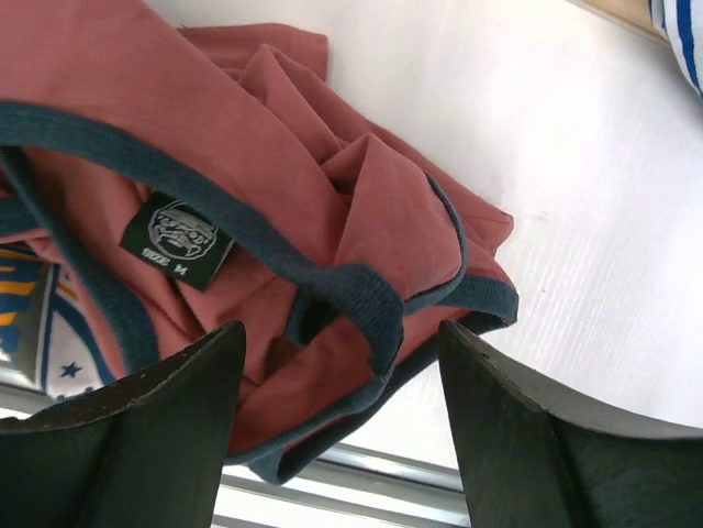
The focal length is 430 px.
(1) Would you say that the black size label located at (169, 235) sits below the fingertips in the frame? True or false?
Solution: False
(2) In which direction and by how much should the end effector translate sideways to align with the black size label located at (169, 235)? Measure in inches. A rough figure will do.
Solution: Left 3in
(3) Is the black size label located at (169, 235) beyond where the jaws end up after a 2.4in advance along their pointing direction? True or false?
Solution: False
